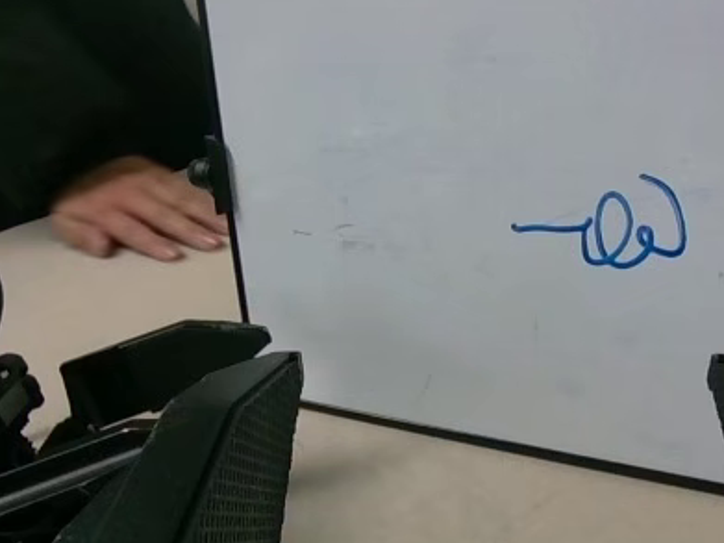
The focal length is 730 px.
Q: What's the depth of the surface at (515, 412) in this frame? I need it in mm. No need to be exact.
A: About 278 millimetres
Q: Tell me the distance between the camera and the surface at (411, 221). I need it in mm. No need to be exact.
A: About 280 millimetres
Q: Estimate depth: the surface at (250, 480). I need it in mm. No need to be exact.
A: About 80 millimetres
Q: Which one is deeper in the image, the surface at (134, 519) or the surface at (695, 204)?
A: The surface at (695, 204)
